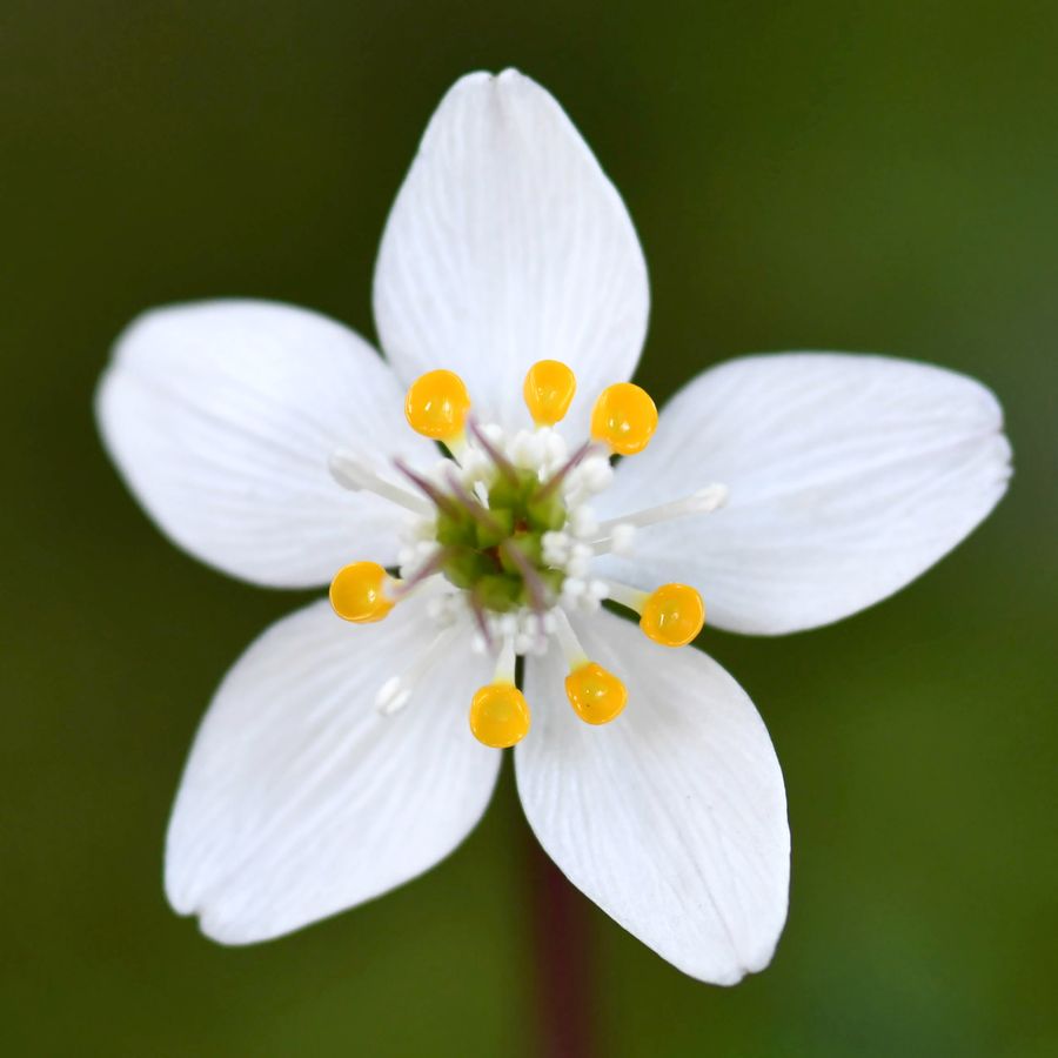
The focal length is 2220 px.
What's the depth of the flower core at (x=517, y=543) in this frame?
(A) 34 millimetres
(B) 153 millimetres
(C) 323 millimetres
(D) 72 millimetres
A

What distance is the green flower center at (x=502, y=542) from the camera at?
34 millimetres

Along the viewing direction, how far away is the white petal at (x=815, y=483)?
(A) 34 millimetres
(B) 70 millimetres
A

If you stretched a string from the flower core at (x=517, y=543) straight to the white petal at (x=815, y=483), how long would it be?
5 millimetres

